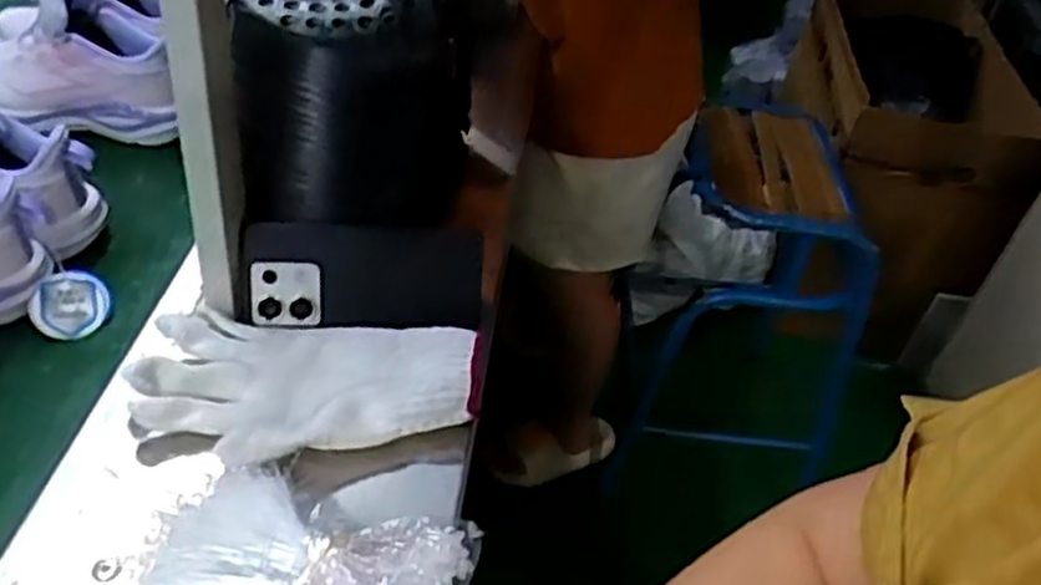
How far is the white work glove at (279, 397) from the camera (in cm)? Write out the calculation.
Endpoints: (123, 376), (468, 402)
Actual size ≈ 22.1 cm
Size in the image = sqrt((468 - 123)^2 + (402 - 376)^2) = 346 px
Focal length ≈ 890 px
Depth = focal length * actual size / size in the image = 890 * 22.1 / 346 = 56.8 cm
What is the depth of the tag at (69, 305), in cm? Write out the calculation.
Endpoints: (27, 305), (112, 305)
Actual size ≈ 6.2 cm
Size in the image = 112 - 27 = 85 px
Depth = focal length * actual size / size in the image = 890 * 6.2 / 85 = 64.9 cm
